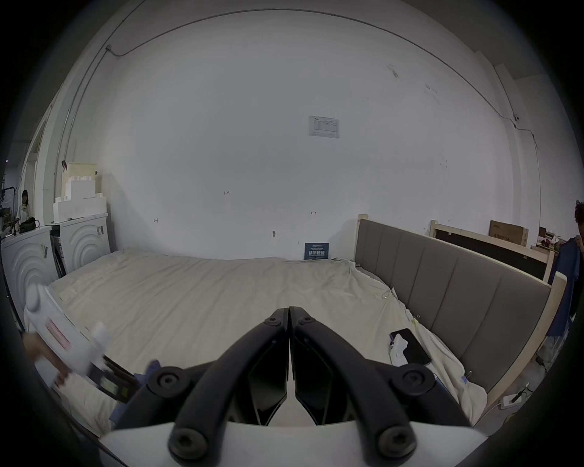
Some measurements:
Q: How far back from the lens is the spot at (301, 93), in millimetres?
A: The spot at (301, 93) appears at a camera distance of 1002mm.
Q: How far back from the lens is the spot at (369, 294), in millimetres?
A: The spot at (369, 294) appears at a camera distance of 685mm.
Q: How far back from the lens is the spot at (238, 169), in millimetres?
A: The spot at (238, 169) appears at a camera distance of 1096mm.
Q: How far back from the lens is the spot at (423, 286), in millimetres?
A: The spot at (423, 286) appears at a camera distance of 470mm.
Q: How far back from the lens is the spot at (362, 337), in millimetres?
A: The spot at (362, 337) appears at a camera distance of 444mm.
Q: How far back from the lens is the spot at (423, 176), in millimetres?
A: The spot at (423, 176) appears at a camera distance of 1172mm.
